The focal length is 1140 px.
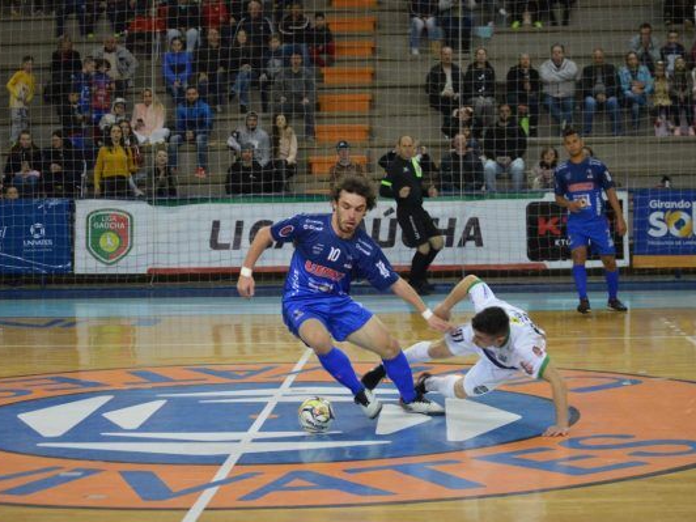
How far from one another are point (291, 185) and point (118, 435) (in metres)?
12.8

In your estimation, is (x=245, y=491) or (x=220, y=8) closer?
(x=245, y=491)

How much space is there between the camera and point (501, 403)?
8.53 m

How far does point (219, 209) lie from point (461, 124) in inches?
169

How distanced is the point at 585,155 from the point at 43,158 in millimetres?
9686

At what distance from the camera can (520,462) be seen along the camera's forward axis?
657 centimetres

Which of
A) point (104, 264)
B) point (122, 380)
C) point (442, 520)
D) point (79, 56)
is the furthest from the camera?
point (79, 56)

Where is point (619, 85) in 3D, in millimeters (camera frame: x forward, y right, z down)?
(20965, 4971, -3211)

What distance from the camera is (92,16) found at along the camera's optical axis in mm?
22974

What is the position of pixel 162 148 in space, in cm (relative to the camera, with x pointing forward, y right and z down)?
(2007, -326, -198)

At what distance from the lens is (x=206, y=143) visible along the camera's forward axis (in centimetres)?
2049

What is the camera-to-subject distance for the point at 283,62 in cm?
2097

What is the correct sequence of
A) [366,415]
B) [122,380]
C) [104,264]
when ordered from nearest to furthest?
1. [366,415]
2. [122,380]
3. [104,264]

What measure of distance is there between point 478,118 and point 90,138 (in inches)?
271

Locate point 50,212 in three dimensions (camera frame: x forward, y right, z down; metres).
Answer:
(18.29, -4.78, -0.78)

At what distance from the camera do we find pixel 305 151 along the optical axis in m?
20.8

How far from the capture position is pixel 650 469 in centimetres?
638

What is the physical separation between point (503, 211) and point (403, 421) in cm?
1060

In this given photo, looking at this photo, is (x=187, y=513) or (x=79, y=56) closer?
(x=187, y=513)

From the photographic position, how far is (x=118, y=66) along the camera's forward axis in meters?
21.3

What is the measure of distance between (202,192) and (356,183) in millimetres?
12391

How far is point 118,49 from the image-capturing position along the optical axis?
21.3m
